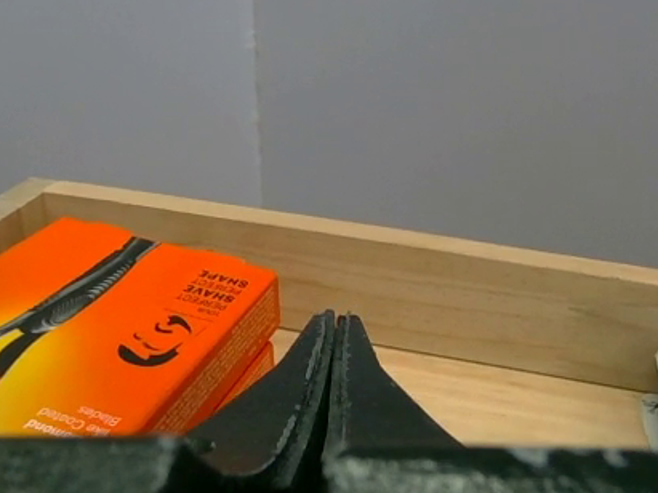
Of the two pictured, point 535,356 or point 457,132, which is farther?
point 457,132

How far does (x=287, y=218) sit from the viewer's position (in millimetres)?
268

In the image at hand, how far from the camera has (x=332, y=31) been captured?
1.491 feet

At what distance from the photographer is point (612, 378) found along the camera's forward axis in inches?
10.03

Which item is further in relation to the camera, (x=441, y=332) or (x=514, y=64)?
(x=514, y=64)

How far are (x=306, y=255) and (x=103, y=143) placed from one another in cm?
32.9

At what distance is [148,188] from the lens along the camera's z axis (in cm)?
54.3

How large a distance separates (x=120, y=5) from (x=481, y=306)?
36.6cm

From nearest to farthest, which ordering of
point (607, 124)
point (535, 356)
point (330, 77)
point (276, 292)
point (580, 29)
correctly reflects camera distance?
point (276, 292) < point (535, 356) < point (580, 29) < point (607, 124) < point (330, 77)

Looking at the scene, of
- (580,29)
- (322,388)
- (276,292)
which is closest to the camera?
(322,388)

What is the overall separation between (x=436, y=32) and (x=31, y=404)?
0.353 meters

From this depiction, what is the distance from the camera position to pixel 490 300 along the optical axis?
25.2 centimetres

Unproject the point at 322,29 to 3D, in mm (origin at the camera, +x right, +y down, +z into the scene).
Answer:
(-4, -157, 456)

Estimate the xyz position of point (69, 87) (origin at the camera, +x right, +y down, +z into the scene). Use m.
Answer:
(-0.204, -0.126, 0.506)

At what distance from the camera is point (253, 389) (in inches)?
3.78

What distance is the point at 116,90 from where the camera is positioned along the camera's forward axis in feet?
1.653

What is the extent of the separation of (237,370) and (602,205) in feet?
1.168

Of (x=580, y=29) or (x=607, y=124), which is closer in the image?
(x=580, y=29)

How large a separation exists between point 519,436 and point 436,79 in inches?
11.43

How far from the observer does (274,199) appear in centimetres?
54.9

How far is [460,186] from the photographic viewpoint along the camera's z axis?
491mm

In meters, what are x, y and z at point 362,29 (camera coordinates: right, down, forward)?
(0.024, -0.154, 0.446)

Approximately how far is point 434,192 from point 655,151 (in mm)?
164
